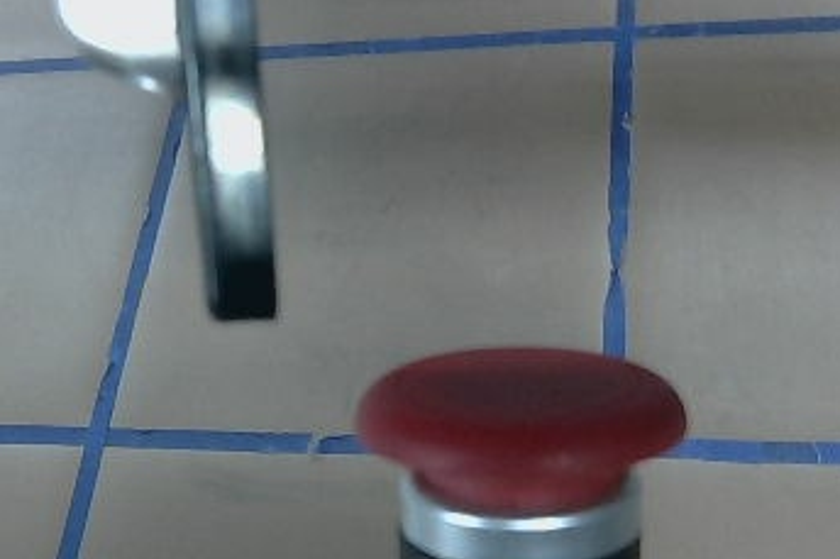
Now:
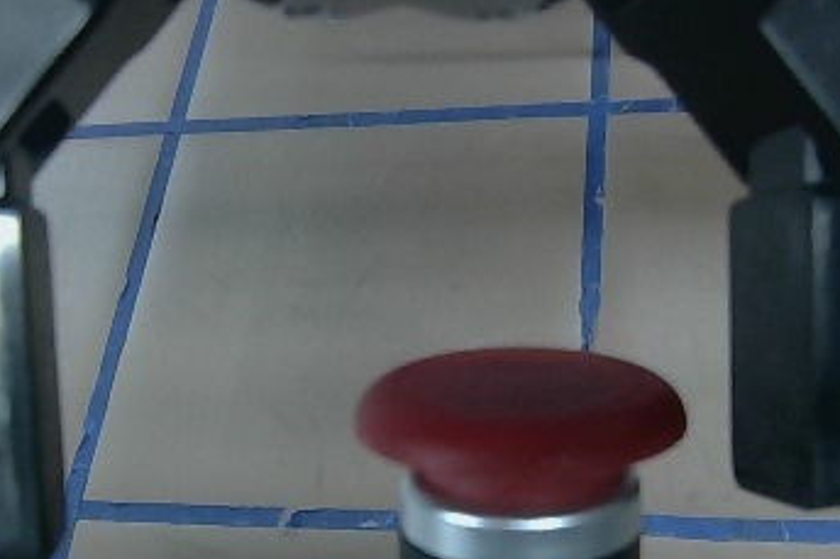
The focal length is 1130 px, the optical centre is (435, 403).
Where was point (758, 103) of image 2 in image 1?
moved
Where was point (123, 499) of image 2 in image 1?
[149, 426]
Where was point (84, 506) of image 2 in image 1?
[110, 433]
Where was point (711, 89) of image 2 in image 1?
moved
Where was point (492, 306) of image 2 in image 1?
[518, 232]
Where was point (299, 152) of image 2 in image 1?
[320, 80]
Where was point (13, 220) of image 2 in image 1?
moved
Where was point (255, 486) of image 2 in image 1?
[281, 413]
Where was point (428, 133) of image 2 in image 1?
[452, 59]
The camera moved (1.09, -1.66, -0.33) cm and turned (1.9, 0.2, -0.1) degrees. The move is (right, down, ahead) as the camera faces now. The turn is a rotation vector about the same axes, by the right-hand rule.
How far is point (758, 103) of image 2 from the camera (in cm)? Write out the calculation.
Match in image 1: it moved, so can't triangulate
Depth by eye ≈ 13.4 cm
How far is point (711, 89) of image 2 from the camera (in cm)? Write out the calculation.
Match in image 1: it moved, so can't triangulate
Depth by eye ≈ 13.8 cm
